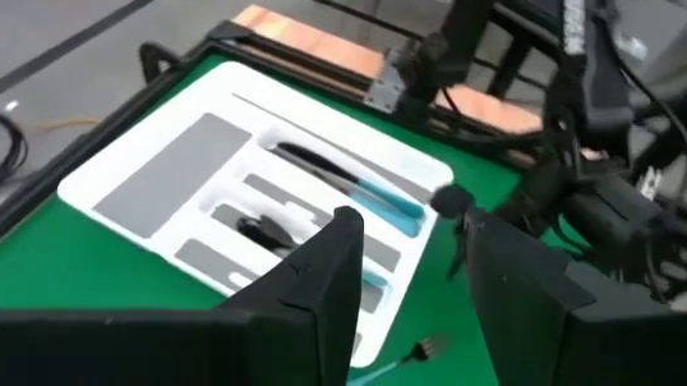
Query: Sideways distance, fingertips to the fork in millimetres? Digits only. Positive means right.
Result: +45
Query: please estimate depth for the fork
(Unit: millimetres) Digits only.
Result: 467
